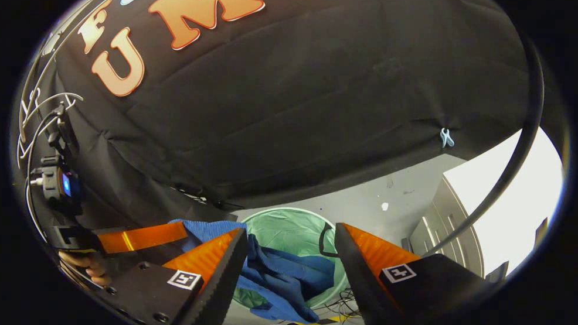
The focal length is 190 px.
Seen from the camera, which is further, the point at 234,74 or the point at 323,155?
the point at 323,155

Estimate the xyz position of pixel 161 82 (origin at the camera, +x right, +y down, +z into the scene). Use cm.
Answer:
(-50.6, -34.8, 55.4)

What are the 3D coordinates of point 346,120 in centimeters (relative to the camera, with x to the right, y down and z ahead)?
(23.7, -19.0, 72.5)

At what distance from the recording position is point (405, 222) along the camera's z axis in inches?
27.50

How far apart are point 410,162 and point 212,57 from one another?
105.6 cm

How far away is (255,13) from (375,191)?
1.04 meters

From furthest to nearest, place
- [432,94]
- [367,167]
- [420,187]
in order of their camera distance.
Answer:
[367,167]
[420,187]
[432,94]

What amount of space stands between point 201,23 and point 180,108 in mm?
403

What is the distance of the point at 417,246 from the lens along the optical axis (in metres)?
0.49

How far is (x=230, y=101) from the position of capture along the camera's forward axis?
25.67 inches

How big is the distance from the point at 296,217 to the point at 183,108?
2.126ft

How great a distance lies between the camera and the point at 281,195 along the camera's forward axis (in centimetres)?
110.0

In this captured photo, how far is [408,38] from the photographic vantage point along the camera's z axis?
0.45m

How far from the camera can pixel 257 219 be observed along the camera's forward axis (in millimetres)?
627

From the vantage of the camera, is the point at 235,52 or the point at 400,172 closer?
the point at 235,52

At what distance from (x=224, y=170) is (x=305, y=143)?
44.7 centimetres

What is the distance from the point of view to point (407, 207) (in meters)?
0.74

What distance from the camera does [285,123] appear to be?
2.406ft

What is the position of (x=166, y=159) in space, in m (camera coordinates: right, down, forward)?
(-0.667, -0.007, 0.874)

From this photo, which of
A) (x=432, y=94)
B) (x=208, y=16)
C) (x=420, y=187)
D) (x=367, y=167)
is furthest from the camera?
(x=367, y=167)

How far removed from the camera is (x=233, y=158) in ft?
2.84

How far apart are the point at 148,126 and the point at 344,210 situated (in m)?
1.10

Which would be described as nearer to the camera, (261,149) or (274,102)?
(274,102)
